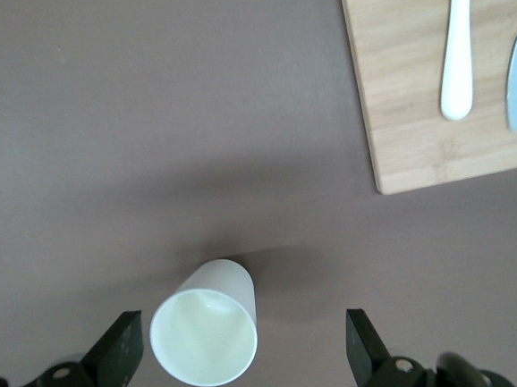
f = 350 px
Along the hand's up/down axis, how far is the cup at 204,326 from the gripper's pointing line? Answer in a sentence.
Answer:
Aligning the fingers with the cup at 204,326, as seen in the wrist camera, takes a vertical move of 7.3 centimeters down.
From the jaws, how far left or right is the cup at 204,326? Answer in a sentence.
Answer:
Taken left-right from the claw, the cup at 204,326 is located 4.1 centimeters to the left.
From the fingertips, how far forward (along the gripper axis) is the cup at 204,326? Answer in a sentence.
Answer:
In the gripper's forward direction, the gap from the tips to the cup at 204,326 measures 12.5 centimeters.
